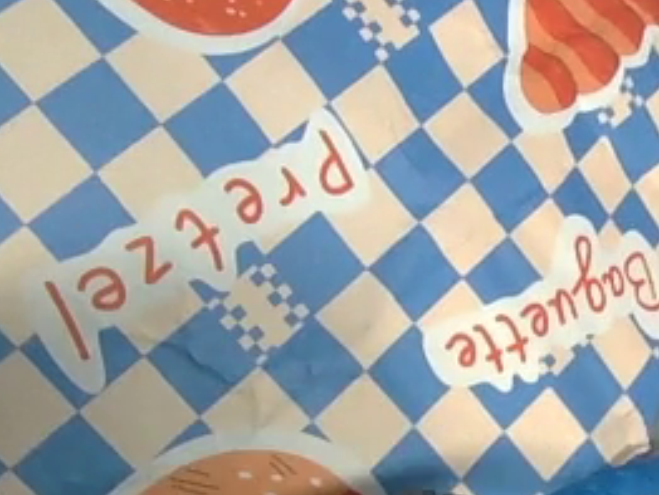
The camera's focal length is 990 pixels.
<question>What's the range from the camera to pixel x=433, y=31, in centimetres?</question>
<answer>17.6 centimetres</answer>
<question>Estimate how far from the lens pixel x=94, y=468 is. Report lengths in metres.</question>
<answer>0.141 metres</answer>
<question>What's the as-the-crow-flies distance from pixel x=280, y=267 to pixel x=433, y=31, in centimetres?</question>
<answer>5.2 centimetres</answer>
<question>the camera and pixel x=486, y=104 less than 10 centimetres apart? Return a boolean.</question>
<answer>false</answer>
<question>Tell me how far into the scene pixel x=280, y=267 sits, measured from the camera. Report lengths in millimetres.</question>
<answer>156 millimetres</answer>
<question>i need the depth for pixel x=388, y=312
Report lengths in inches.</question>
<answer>6.4 inches</answer>
